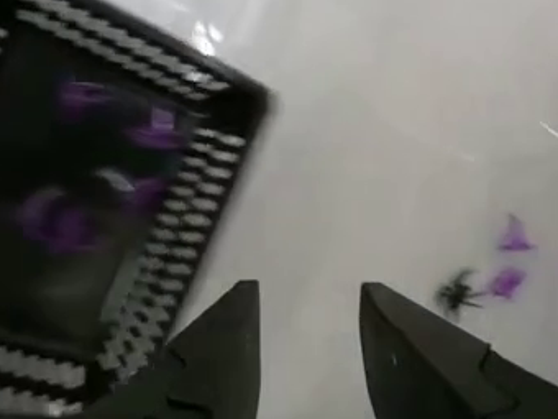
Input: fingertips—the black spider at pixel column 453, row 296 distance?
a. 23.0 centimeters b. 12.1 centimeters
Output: a
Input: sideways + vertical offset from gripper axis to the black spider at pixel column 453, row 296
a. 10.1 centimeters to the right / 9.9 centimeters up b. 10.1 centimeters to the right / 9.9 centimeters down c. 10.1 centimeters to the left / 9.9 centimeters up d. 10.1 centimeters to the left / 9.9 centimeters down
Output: b
